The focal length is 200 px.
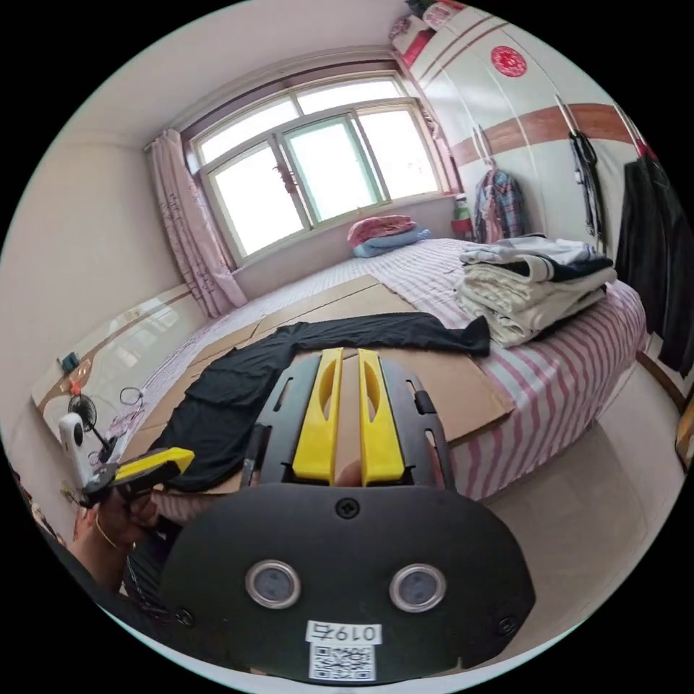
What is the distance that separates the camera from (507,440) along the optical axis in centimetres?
29.0

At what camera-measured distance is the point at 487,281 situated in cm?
48.6

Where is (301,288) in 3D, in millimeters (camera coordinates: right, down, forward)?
(-498, -691, 2090)

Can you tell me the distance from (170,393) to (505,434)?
5.116 feet

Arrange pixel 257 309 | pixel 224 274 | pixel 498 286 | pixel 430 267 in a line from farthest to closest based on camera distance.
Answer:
1. pixel 224 274
2. pixel 257 309
3. pixel 430 267
4. pixel 498 286

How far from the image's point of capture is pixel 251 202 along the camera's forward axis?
2558mm

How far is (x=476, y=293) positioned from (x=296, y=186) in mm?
3322

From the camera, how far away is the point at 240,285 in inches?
110.34

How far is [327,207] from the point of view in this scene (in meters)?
2.716

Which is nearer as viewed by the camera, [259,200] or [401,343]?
[401,343]

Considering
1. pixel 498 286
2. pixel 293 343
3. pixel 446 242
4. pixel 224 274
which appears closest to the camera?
pixel 498 286

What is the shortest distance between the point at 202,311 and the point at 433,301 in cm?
326.1

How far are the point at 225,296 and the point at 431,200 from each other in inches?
136.36

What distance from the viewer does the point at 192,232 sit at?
7.098ft

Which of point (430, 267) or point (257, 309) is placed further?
point (257, 309)

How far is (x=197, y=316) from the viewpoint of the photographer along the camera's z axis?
2536 millimetres

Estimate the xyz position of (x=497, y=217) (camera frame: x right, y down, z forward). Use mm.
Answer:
(1519, -1385, 1468)

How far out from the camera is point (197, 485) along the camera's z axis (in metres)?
0.344

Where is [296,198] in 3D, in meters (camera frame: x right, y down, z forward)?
(-0.805, -2.412, 2.584)

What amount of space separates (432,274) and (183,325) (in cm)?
298.8

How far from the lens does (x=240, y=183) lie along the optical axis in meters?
2.387

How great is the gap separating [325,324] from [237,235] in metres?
3.175

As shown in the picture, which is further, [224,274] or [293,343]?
[224,274]
